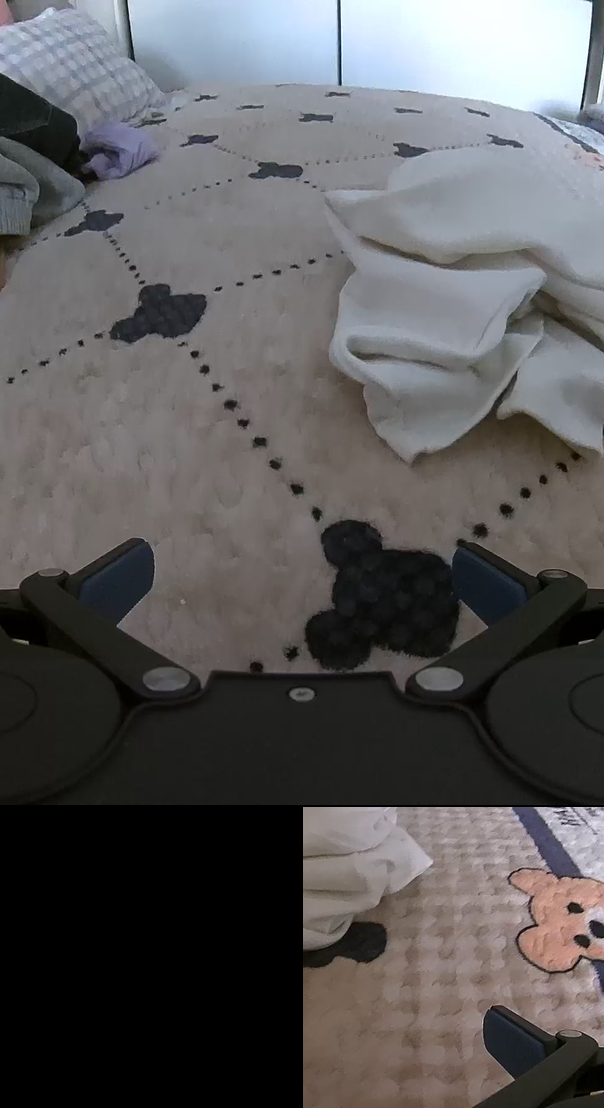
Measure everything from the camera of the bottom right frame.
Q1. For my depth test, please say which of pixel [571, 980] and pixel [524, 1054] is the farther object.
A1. It would be pixel [571, 980].

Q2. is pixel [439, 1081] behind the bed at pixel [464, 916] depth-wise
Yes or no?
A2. No

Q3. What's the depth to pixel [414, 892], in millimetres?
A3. Maybe 317mm.

